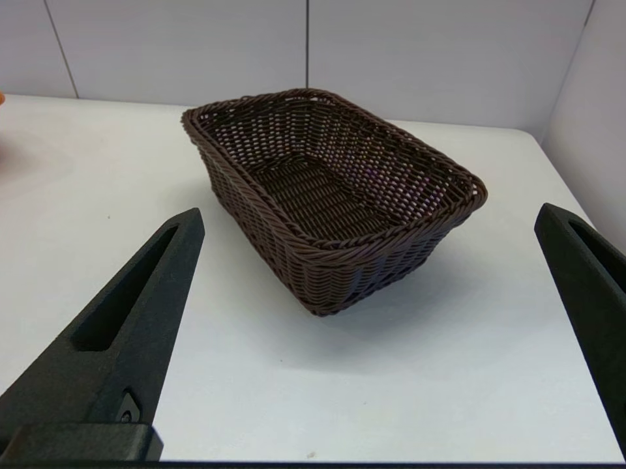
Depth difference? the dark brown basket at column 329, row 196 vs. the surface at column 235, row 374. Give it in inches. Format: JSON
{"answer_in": 6.9}
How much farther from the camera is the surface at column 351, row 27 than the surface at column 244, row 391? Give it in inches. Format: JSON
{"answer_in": 12.6}
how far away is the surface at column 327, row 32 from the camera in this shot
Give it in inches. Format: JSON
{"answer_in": 24.8}
